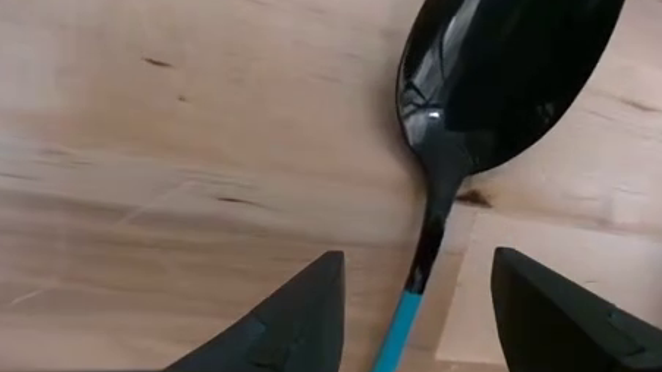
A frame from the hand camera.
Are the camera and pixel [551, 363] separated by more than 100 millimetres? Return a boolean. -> False
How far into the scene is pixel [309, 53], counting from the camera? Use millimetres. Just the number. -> 110
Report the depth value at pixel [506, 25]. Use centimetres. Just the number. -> 9.6
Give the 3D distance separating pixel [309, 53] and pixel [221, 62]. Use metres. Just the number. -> 0.020
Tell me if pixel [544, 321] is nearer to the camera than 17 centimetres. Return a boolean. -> True
